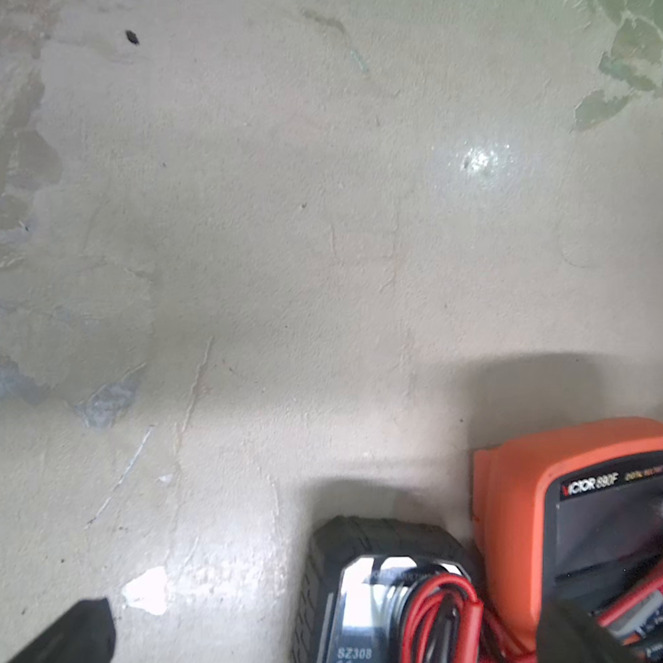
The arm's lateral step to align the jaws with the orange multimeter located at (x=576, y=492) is 87 millimetres right.
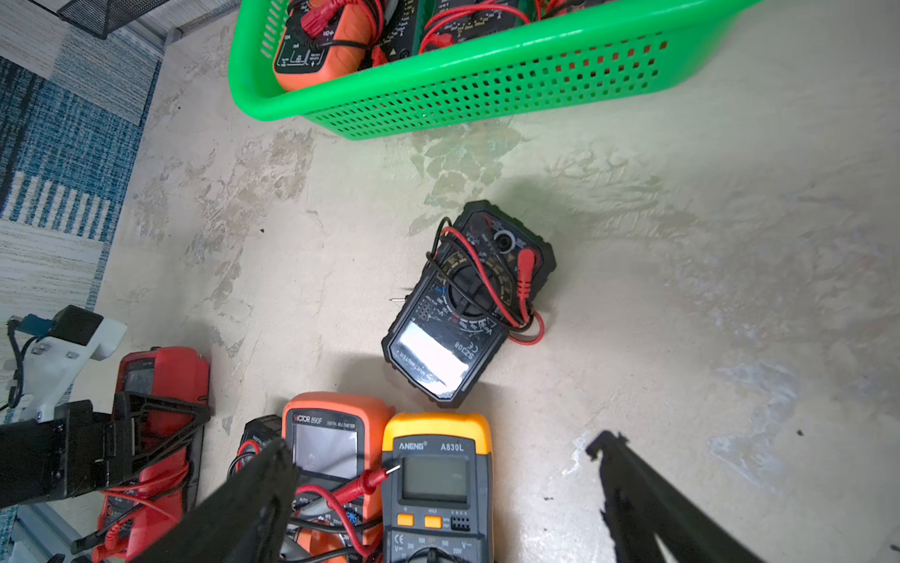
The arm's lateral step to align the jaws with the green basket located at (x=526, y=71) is 47 millimetres right.
